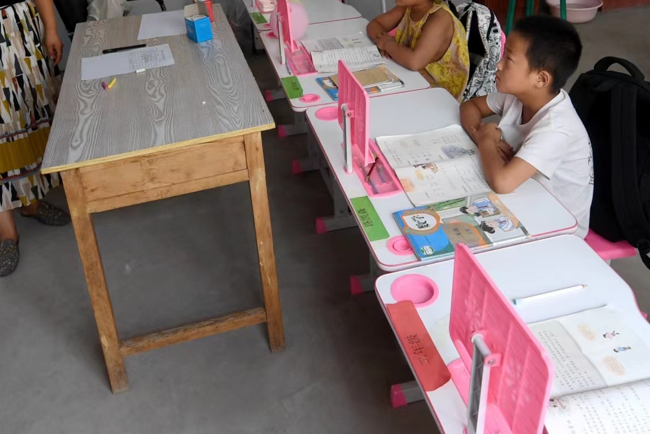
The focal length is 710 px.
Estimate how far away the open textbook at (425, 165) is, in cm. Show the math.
Opposite edges: (376, 140), (489, 190)
True span ≈ 31.9 cm
Span in pixels = √((489 - 376)² + (190 - 140)²) = 124 px
Depth = focal length × true span / span in pixels = 710 × 31.9 / 124 = 182.7 cm
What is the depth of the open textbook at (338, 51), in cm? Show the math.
Opposite edges: (311, 58), (376, 47)
True span ≈ 24.3 cm
Span in pixels = √((376 - 311)² + (58 - 47)²) = 66 px
Depth = focal length × true span / span in pixels = 710 × 24.3 / 66 = 261.4 cm
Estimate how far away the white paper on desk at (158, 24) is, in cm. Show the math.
Opposite edges: (139, 28), (184, 21)
True span ≈ 18.8 cm
Span in pixels = √((184 - 139)² + (28 - 21)²) = 46 px
Depth = focal length × true span / span in pixels = 710 × 18.8 / 46 = 290.2 cm
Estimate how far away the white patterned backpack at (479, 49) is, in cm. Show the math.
Opposite edges: (471, 1), (484, 95)
True span ≈ 37.3 cm
Span in pixels = √((484 - 471)² + (95 - 1)²) = 95 px
Depth = focal length × true span / span in pixels = 710 × 37.3 / 95 = 278.8 cm
